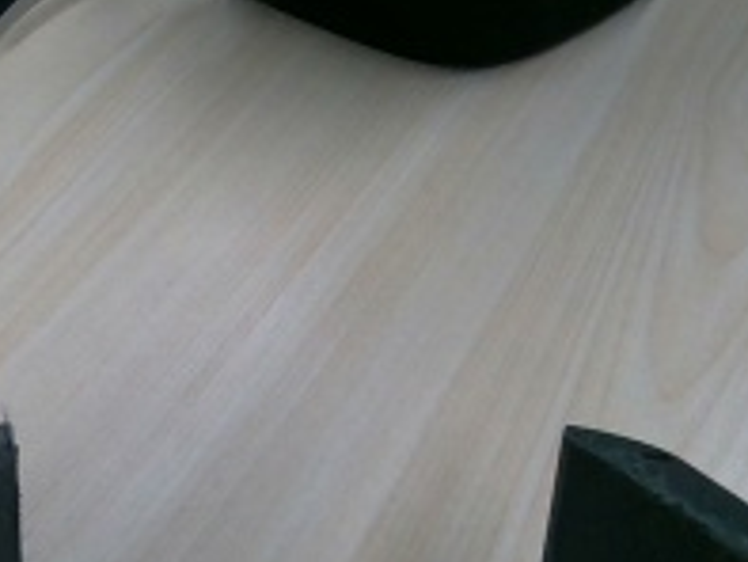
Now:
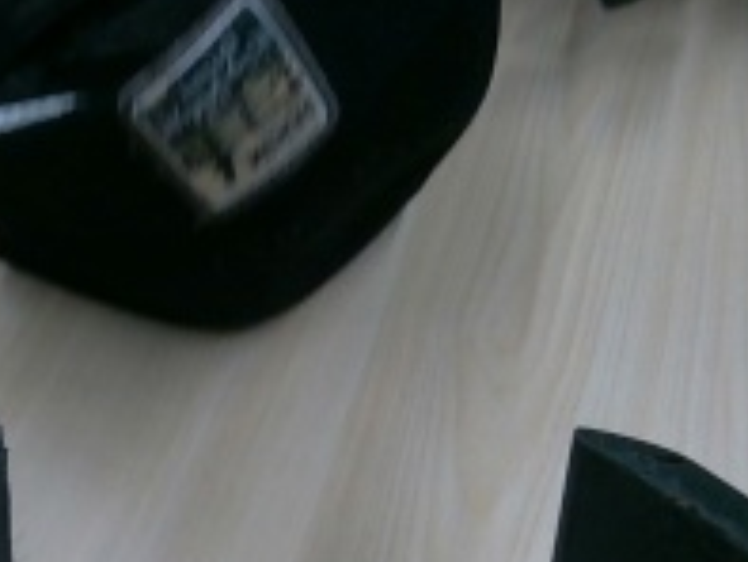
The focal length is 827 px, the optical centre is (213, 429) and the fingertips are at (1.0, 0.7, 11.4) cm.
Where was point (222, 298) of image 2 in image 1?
[481, 25]
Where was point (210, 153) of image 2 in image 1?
out of view
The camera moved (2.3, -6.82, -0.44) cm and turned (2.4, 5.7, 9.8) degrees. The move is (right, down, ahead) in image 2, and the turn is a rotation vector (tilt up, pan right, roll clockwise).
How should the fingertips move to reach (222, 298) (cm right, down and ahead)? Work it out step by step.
Same point in image 1: (481, 25)
Lens distortion: small
Corrected for the turn = (481, 25) rotated by (-2.4, -5.7, -9.8) degrees = (323, 44)
Disparity in y = 44 - 298 = -254 px
Pixels from centre = 44 - 429 = -385 px
Depth = (focal length * move down - pixels from centre * move ahead) / disparity = (827 * (-6.82) - (-385) * (-0.44)) / (-254) = (-5640.14 - 169.4) / (-254) = -5809.54 / (-254) = 22.9 cm
Right of the camera = (x - centre x) * depth / focal length = (222 - 213) * 22.9 / 827 = 0.2 cm
Down from the camera = (y - centre y) * depth / focal length = (298 - 429) * 22.9 / 827 = -3.6 cm
Offset = (right, down, depth) - fingertips = (0.2, -3.6, 22.9) - (1.0, 0.7, 11.4) = (-0.8, -4.3, 11.5) cm
Between the fingers? no
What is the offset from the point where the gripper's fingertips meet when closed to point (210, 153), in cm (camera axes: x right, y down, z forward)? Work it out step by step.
Same point in image 1: out of view, so can't triangulate
Estimated depth ~ 15.3 cm
Right of the camera = (x - centre x) * depth / focal length = (210 - 213) * 15.3 / 827 = -0.1 cm
Down from the camera = (y - centre y) * depth / focal length = (153 - 429) * 15.3 / 827 = -5.1 cm
Offset = (right, down, depth) - fingertips = (-0.1, -5.1, 15.3) - (1.0, 0.7, 11.4) = (-1.1, -5.8, 3.9) cm
Between the fingers? no
